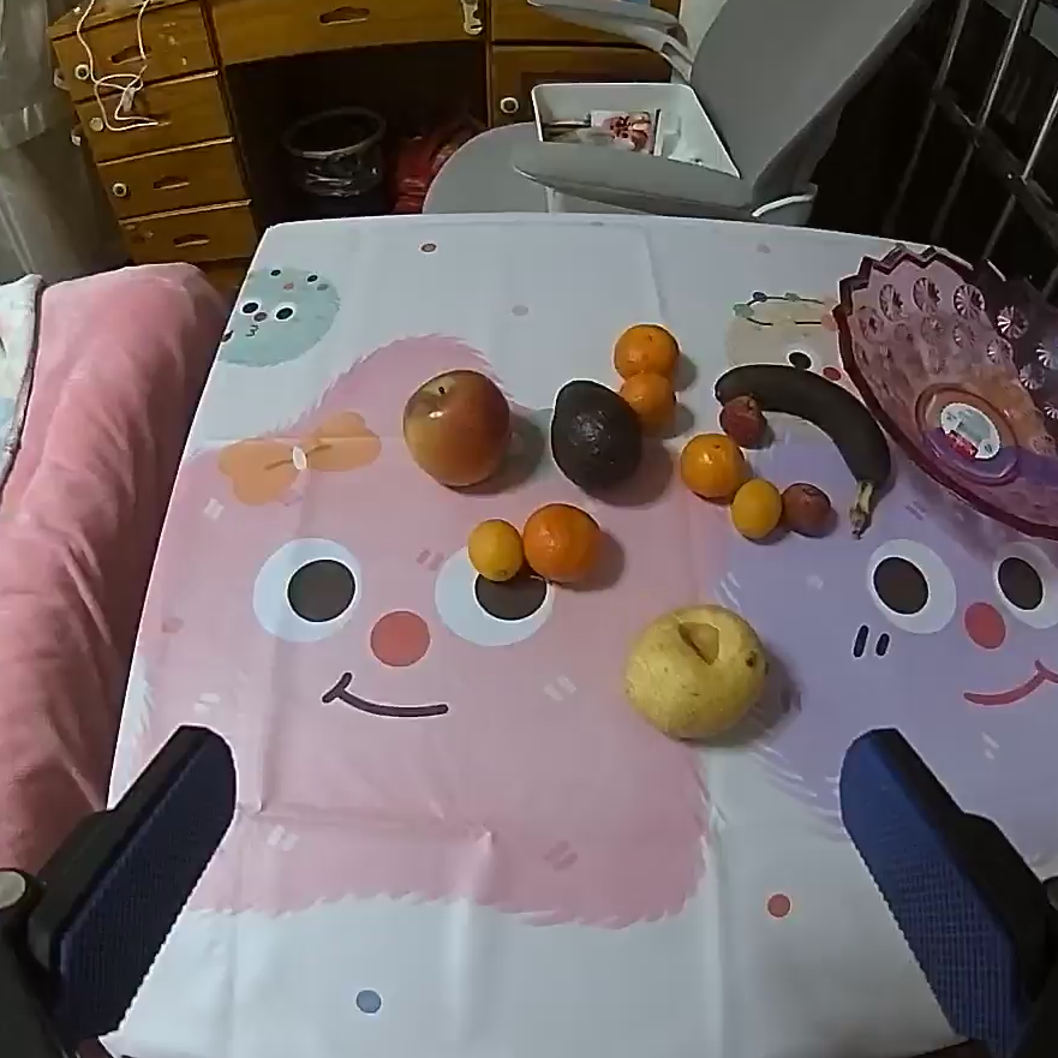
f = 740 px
Operator: To crop this photo so the yellow pear stays in but the red apple is cut off, which side should I trim from, left or right?
Robot: left
Operator: Going left to right through the image, is the red apple the first of the red apple and the blackened banana you would count?
Robot: yes
Operator: Does the blackened banana appear somewhere other than right of the photo's centre?
Robot: no
Operator: If I poke the yellow pear on its right side, will it slide toward the centre of the photo?
Robot: yes
